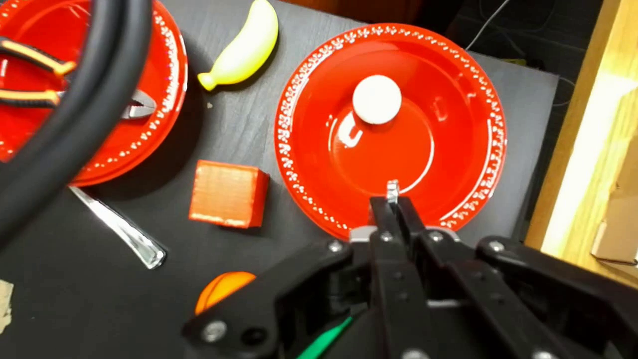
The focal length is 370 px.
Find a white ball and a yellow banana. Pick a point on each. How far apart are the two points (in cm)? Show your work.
White ball: pixel (377, 98), depth ≈ 31.2 cm
Yellow banana: pixel (244, 50), depth ≈ 31.9 cm
Gap in the image plane ≈ 12.3 cm
Depth gap = 31.9 - 31.2 = 0.7 cm
Distance = √(gap in the image plane² + depth gap²) = √(12.3² + 0.7²) = 12.3 cm
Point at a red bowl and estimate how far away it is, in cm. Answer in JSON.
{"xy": [449, 144], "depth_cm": 31.4}
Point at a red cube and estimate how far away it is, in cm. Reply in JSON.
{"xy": [224, 194], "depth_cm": 28.2}
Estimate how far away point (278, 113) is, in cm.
28.6
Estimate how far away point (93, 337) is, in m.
0.32
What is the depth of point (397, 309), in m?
0.08
